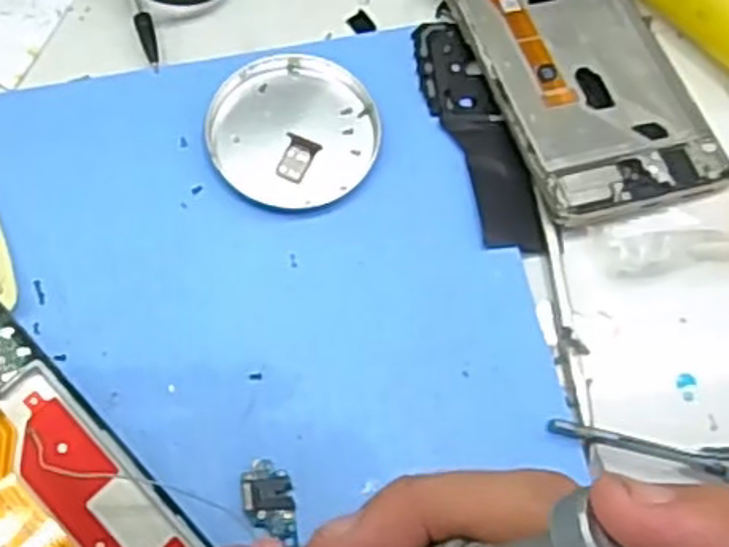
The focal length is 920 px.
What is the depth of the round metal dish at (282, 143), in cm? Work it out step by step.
Endpoints: (203, 133), (382, 133)
Physical span ≈ 6.9 cm
Span in the image = 382 − 203 = 179 px
Depth = focal length × physical span ÷ span in the image = 920 × 6.9 ÷ 179 = 35.5 cm
